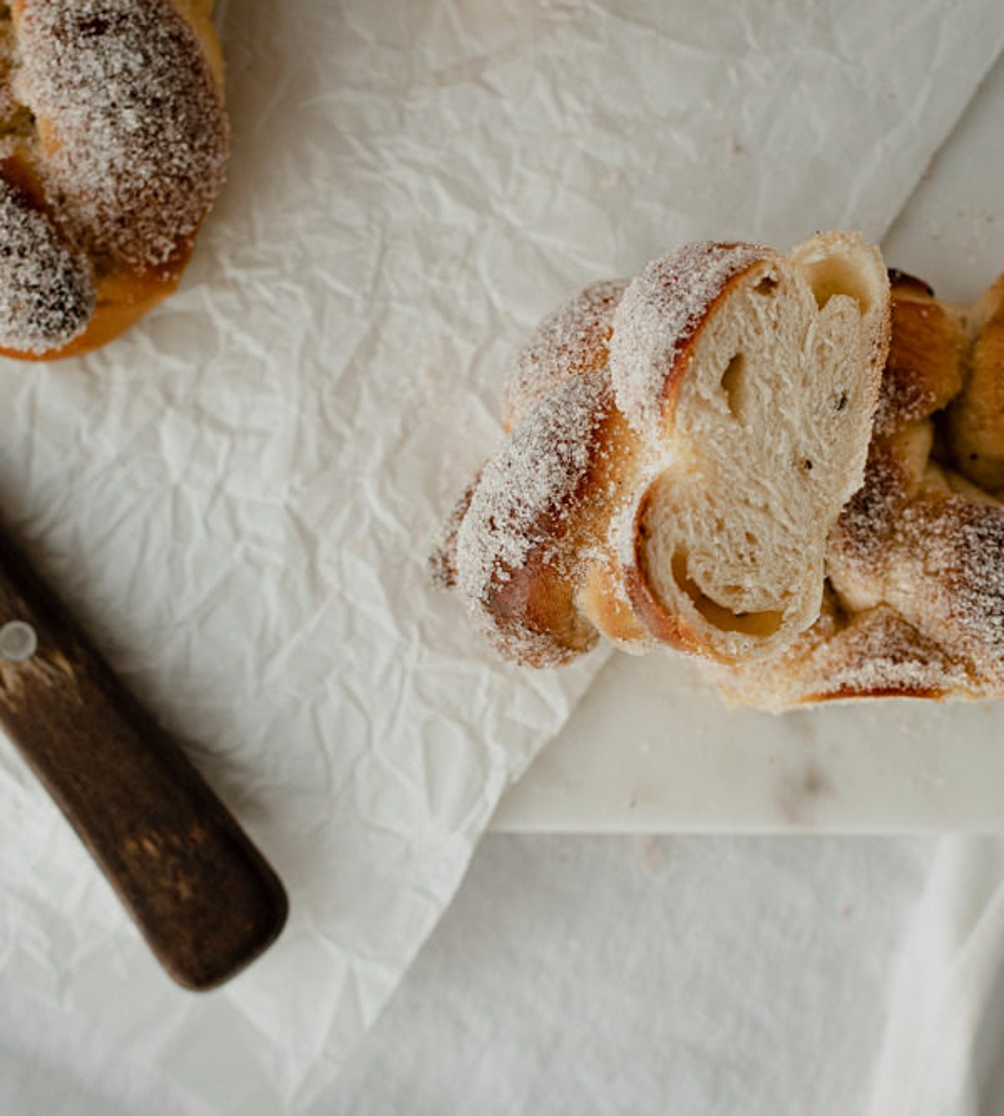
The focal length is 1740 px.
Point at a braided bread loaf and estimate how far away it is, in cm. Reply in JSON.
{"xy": [678, 457], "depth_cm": 40.4}
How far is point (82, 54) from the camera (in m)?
0.468
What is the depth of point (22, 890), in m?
0.524
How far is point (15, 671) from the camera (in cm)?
50.0
